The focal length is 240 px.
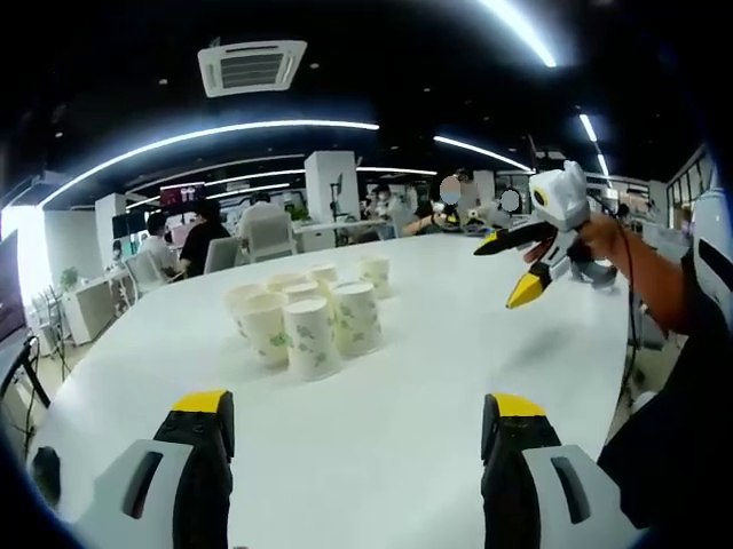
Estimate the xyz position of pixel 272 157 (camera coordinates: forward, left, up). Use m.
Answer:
(4.606, 2.053, 2.895)

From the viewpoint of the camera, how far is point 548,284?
0.22m

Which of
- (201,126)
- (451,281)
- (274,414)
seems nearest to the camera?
(274,414)

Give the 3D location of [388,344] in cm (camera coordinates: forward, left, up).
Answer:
(32.9, -3.5, -8.1)

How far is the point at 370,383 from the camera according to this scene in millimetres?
254

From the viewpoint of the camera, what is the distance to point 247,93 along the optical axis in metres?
2.09

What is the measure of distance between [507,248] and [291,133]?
464.3cm

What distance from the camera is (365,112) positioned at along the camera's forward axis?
3142mm

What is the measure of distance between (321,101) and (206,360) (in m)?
3.65

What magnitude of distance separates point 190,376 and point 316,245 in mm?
2841

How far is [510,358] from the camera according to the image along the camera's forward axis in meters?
0.26

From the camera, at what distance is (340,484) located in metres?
0.14

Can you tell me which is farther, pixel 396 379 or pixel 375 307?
pixel 375 307

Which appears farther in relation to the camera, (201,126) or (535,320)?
(201,126)

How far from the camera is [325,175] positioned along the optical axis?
4548 mm

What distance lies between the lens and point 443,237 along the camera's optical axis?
4.437 ft

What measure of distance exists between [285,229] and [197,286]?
157.5 centimetres
